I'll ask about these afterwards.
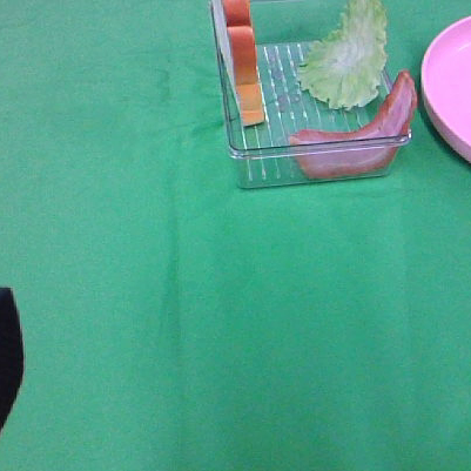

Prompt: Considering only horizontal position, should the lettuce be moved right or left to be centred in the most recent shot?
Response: left

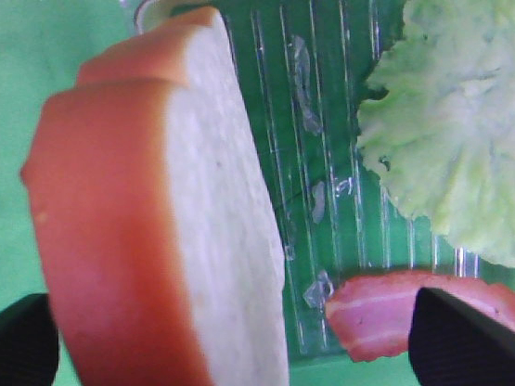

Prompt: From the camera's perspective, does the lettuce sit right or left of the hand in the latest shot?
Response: right

